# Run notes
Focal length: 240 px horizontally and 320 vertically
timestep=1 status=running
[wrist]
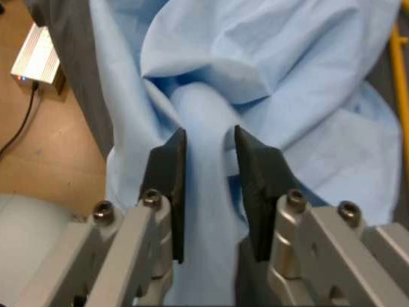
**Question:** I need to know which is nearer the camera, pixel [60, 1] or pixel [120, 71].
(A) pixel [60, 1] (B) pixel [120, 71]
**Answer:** B

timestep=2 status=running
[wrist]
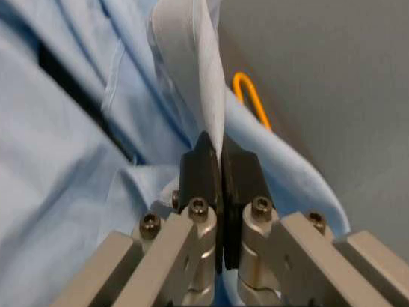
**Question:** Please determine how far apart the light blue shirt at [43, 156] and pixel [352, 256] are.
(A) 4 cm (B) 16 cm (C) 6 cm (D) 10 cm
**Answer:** B

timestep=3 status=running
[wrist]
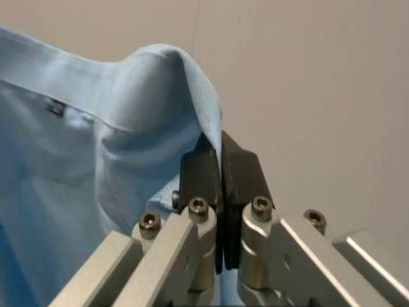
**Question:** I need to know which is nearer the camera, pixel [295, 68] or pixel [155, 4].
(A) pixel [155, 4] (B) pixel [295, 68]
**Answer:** B

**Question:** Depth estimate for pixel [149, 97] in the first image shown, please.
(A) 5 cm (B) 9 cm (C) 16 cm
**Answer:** C

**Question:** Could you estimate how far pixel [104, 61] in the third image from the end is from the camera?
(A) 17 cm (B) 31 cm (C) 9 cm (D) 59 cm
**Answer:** A

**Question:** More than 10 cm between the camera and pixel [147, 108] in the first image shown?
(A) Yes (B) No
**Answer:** A

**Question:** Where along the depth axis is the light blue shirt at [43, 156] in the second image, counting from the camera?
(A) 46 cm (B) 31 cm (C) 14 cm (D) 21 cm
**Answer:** C

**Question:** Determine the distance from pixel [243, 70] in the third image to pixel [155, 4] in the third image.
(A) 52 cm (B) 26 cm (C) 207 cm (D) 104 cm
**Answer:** B

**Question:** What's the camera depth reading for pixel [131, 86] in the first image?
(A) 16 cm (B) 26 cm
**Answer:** A

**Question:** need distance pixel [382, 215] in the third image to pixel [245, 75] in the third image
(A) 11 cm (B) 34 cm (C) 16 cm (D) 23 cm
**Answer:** B

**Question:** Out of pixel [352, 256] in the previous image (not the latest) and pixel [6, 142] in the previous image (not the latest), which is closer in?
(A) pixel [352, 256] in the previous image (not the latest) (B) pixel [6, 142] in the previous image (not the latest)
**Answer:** A

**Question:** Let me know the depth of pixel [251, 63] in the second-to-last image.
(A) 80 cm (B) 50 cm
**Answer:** B

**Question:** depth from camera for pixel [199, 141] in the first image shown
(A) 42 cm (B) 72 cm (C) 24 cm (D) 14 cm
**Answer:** D

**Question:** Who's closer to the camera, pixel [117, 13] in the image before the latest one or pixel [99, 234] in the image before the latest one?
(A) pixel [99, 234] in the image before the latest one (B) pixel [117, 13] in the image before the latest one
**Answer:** A

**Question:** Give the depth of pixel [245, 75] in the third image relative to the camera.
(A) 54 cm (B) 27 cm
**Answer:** A

